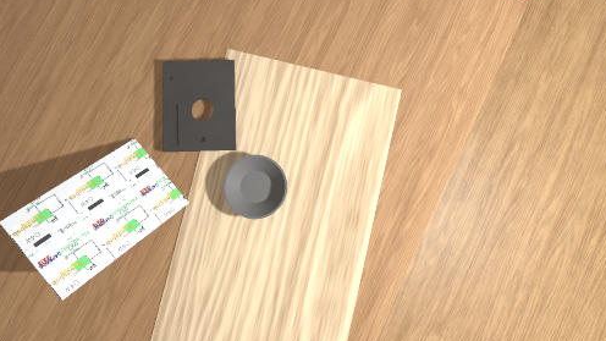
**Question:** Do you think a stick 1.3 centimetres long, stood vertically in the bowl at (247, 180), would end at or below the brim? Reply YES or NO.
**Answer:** YES

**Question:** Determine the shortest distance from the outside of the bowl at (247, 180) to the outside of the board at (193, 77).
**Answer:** 2.2 centimetres

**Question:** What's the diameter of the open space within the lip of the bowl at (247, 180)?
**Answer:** 9.3 centimetres

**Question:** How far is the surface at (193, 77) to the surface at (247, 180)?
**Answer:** 18.7 centimetres

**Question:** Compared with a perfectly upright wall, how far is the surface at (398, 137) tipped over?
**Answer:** 89 deg

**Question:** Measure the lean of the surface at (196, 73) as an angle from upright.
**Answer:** 90 deg

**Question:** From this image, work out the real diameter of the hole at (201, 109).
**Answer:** 3.7 centimetres

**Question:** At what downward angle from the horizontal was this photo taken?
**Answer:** 88 deg

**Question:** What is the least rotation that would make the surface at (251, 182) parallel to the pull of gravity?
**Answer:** 90 deg

